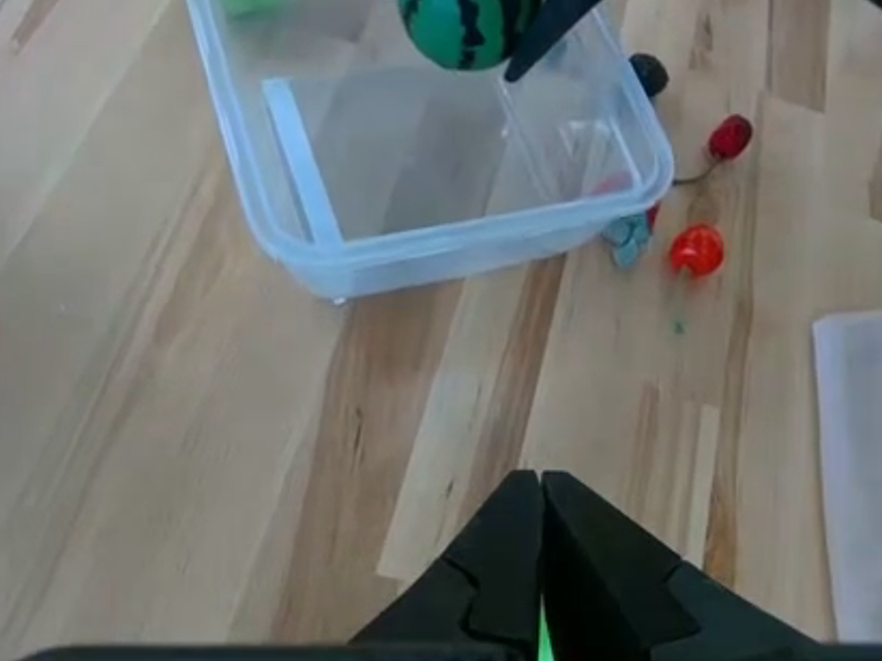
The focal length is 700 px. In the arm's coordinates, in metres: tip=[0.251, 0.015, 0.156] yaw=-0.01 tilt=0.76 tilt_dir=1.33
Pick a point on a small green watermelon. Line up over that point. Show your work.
Small green watermelon: at (466, 26)
Spot straight below the gripper: (424, 603)
Gap right in the picture ≈ -0.003 m
Gap up in the picture ≈ 0.188 m
Picture right, in the arm's axes = (cos(yaw), sin(yaw)) = (cos(-0.01), sin(-0.01)) = (1.000, -0.010)
Picture up, in the arm's axes = (-sin(yaw), cos(yaw)) = (0.010, 1.000)
Move = gap right × picture right + gap up × picture up = -0.003 × (1.000, -0.010) + 0.188 × (0.010, 1.000) = (-0.001, 0.188) m
Goal = tip + move = (0.251, 0.015) + (-0.001, 0.188) = (0.250, 0.203) m
Length of the move = √((-0.001)² + 0.188²) = 0.188 m
Lined up already (within 0.02 m)? 0.188 ≥ 0.02, so no
